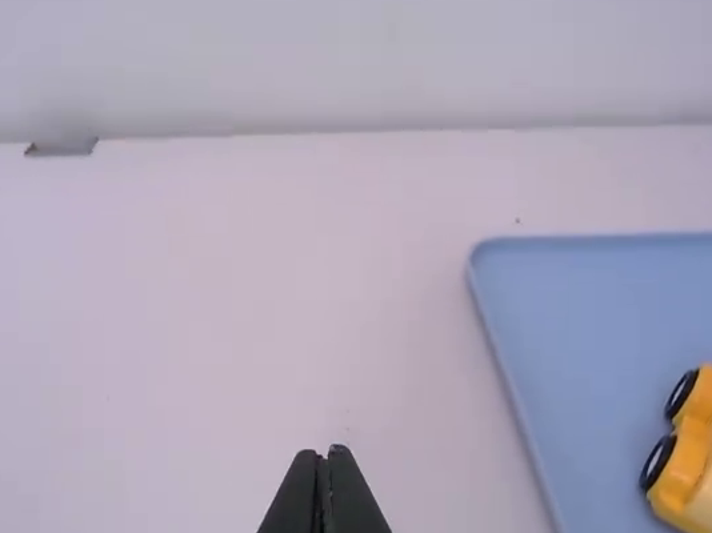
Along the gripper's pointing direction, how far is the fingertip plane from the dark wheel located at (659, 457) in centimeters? Approx. 10.6 cm.
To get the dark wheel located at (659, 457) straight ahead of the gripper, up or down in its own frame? Down.
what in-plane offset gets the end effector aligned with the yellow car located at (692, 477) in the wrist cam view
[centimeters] 15.4 cm to the right and 9.3 cm down.
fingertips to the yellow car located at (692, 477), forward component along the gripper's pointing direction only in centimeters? Approx. 8.9 cm.
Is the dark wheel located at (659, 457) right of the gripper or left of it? Right.
